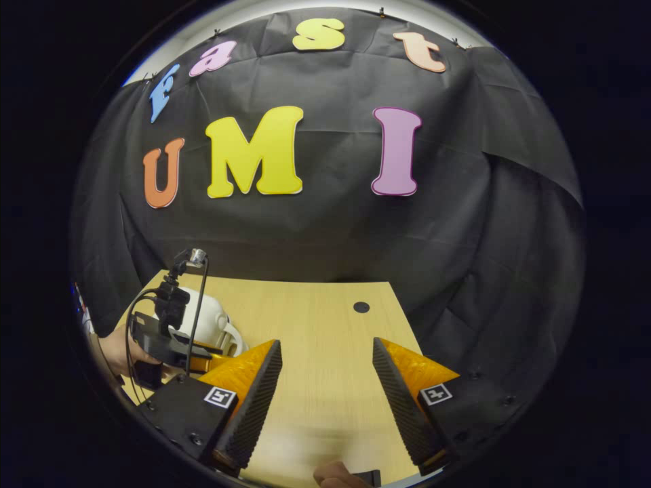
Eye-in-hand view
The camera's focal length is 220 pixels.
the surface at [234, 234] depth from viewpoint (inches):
30
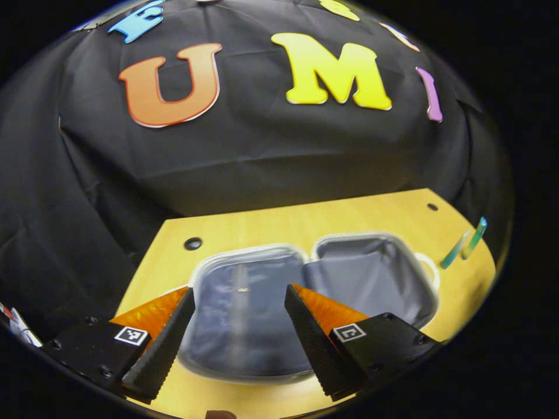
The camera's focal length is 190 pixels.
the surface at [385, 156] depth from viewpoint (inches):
21
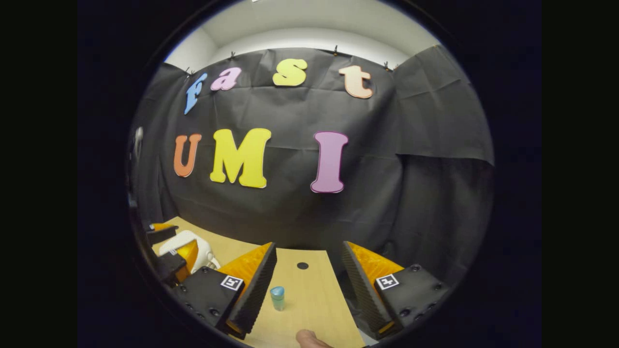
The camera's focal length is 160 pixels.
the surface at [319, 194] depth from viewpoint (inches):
30
